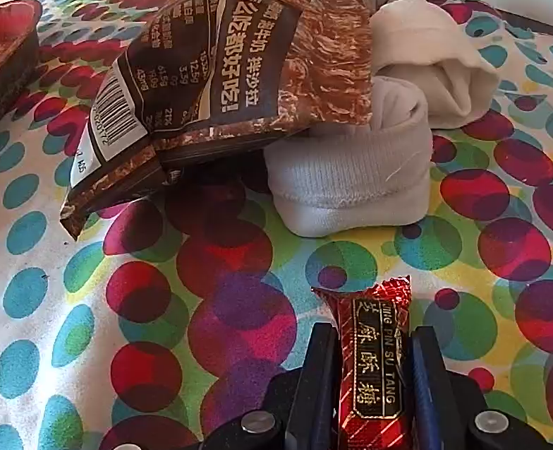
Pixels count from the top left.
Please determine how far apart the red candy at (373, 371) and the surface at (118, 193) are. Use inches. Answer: That's roughly 4.1 inches.
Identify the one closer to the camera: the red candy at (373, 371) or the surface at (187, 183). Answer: Should be the red candy at (373, 371).
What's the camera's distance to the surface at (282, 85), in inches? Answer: It's about 4.4 inches away.
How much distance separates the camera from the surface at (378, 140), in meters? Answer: Roughly 0.129 meters.
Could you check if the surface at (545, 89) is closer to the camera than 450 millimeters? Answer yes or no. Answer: Yes.
